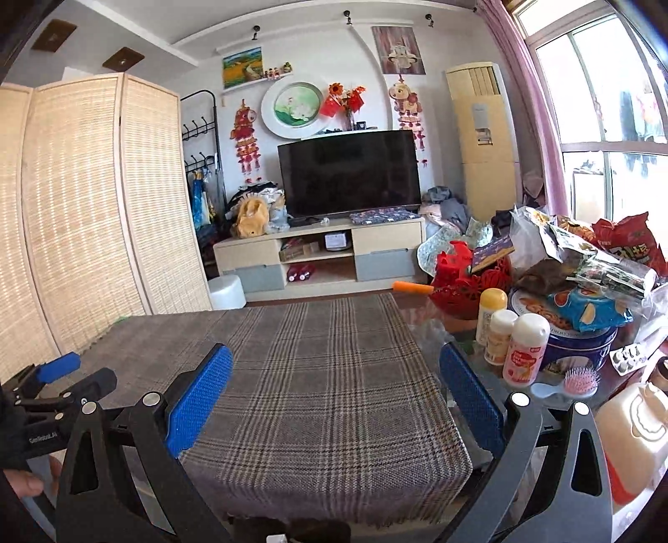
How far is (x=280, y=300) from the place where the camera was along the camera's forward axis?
1803 millimetres

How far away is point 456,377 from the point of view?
0.298ft

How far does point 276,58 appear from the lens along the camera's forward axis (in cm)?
168.7

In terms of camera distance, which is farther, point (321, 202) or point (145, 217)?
point (321, 202)

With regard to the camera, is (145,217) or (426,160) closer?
(145,217)

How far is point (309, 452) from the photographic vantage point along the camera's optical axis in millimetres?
261

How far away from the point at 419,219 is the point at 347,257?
2.208 feet

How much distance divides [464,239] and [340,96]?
1.499 metres

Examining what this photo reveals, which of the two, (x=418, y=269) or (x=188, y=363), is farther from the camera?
(x=418, y=269)

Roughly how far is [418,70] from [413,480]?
258.3cm

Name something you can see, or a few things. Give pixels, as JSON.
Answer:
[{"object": "blue tin", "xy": [585, 346]}]

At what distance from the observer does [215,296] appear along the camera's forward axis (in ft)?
4.656

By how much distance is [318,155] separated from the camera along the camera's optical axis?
6.028ft

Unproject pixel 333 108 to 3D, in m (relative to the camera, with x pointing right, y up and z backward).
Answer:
(0.000, 1.368, -1.799)

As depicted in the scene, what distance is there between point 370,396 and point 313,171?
72.02 inches

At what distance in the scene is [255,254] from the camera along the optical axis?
171.2cm

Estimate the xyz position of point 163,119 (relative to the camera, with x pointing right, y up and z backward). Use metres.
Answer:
(-0.886, 0.807, -0.935)

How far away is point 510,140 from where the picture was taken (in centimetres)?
129.1
